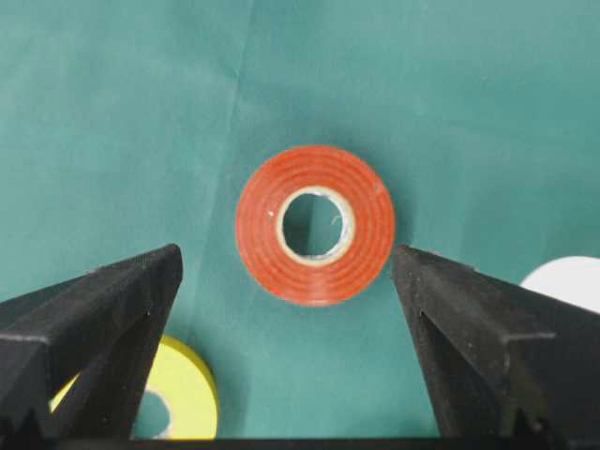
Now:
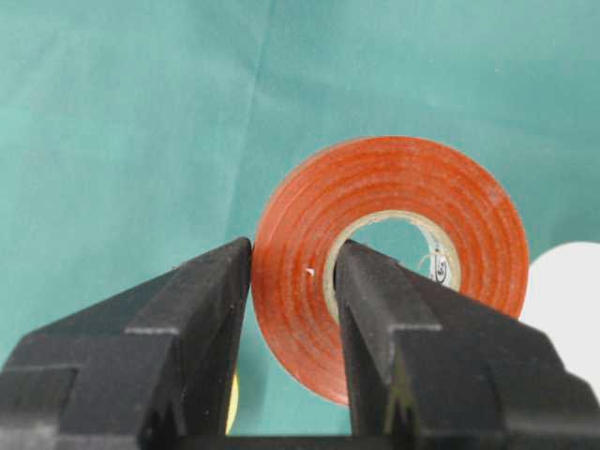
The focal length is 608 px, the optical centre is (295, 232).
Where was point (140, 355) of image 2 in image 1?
on the gripper
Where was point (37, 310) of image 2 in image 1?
hidden
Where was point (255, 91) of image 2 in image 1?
[236, 98]
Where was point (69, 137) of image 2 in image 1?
[44, 145]
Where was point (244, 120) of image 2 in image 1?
[224, 128]
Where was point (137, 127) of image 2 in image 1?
[114, 136]
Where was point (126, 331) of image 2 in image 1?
on the gripper
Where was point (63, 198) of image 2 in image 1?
[37, 208]
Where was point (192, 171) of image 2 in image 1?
[171, 180]
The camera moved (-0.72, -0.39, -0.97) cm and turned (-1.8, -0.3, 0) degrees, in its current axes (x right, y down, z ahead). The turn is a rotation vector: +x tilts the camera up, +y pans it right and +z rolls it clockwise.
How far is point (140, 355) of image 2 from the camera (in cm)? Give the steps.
Same point in image 1: it moves with the camera, so can't triangulate
Estimated depth ≈ 8.3 cm
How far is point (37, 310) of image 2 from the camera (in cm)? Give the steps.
Same point in image 1: hidden, so can't triangulate
Estimated depth ≈ 30.2 cm
